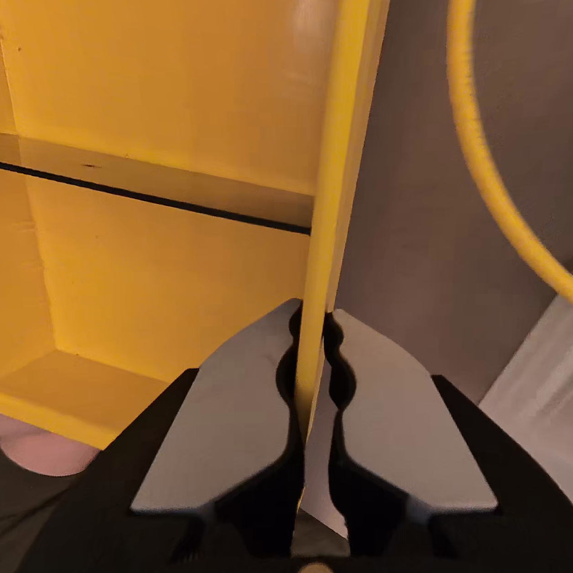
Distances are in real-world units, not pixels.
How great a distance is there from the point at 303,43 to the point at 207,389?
0.134 m

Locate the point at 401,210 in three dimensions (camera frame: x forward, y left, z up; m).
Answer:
(0.232, -0.074, 0.045)

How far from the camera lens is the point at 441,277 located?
9.16 inches

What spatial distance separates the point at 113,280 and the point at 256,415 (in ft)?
0.563

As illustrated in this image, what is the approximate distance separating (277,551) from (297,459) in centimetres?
41.9

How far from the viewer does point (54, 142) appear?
0.208 m

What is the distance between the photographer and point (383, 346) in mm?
102

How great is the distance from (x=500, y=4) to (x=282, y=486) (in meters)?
0.224

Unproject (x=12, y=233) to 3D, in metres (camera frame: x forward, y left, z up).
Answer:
(0.222, 0.146, 0.025)

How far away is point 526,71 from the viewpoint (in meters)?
0.180

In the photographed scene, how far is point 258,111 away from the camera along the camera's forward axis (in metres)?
0.168

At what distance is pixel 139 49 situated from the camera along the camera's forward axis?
0.180 meters

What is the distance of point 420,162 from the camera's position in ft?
0.713

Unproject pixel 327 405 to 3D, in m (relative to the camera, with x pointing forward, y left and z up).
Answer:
(0.322, -0.039, -0.111)

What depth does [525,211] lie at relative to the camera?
19.8 cm

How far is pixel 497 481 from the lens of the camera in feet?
0.199
